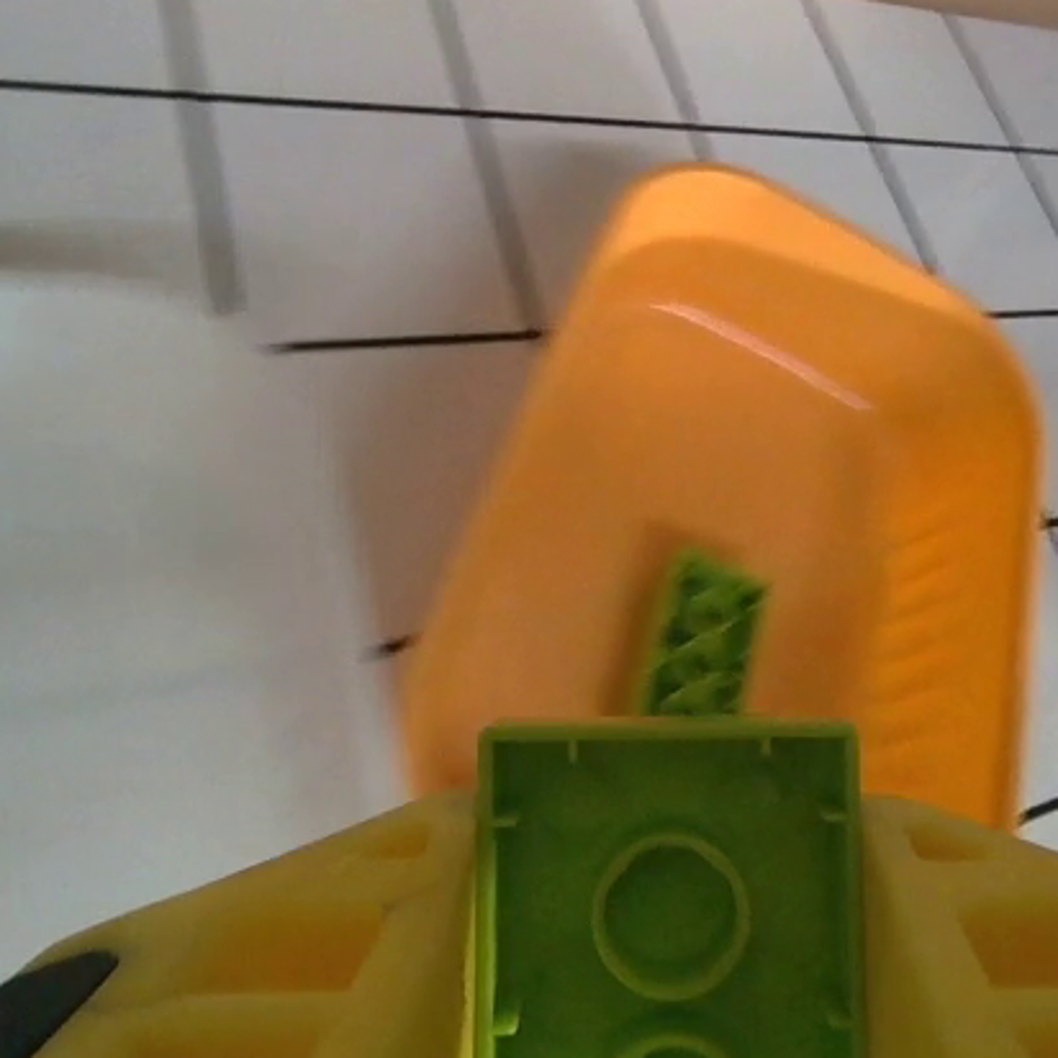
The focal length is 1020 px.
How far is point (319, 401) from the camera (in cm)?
31.0
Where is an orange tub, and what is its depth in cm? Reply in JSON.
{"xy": [920, 471], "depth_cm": 37.5}
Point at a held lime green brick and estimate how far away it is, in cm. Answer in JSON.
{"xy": [663, 882], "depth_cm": 8.8}
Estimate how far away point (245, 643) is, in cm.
26.7
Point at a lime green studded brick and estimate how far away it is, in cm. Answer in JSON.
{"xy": [702, 633], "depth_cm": 29.9}
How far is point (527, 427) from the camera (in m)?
0.258
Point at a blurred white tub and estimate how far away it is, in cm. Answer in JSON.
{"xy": [60, 625], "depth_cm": 25.2}
